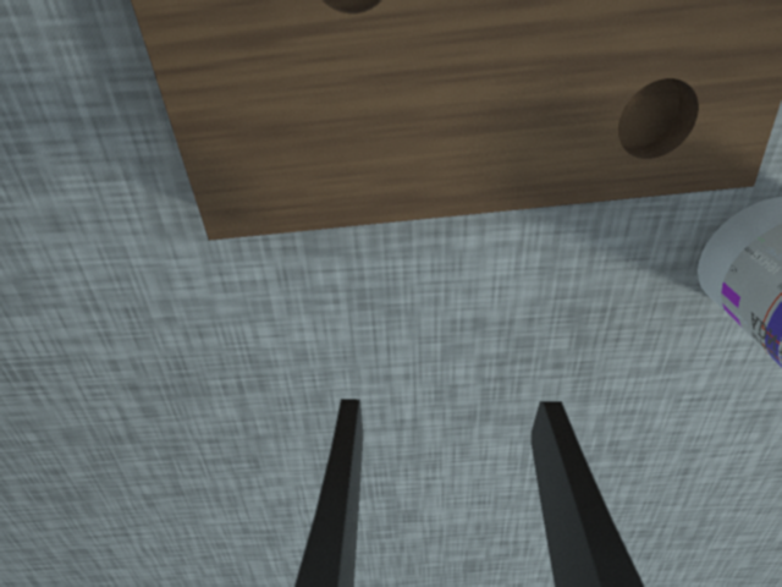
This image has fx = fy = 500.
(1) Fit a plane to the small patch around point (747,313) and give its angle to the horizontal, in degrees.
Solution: 90
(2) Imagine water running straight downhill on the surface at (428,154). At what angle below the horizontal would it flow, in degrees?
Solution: 0
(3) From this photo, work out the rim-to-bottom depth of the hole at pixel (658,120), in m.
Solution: 0.01
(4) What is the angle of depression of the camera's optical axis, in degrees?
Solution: 57
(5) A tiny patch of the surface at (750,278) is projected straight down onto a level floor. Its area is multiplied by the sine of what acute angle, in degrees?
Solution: 0
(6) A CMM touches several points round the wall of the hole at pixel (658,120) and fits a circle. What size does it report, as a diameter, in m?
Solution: 0.02
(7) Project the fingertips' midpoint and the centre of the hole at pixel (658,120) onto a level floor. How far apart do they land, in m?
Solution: 0.08
